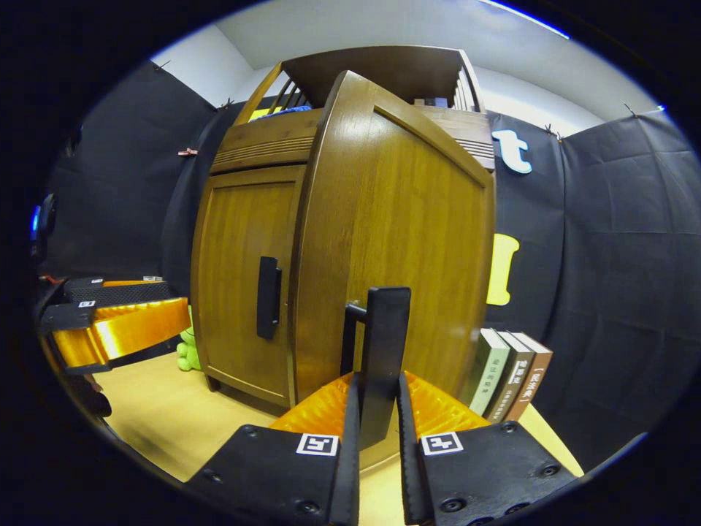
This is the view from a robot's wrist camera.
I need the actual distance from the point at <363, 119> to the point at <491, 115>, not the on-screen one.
about 49 inches
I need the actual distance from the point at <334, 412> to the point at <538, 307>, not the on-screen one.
about 43 inches
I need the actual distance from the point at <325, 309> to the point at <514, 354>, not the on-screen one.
about 17 inches
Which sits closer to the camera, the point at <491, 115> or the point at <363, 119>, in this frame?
the point at <363, 119>
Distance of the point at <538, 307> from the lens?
about 30 inches
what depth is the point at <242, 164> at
about 16 inches
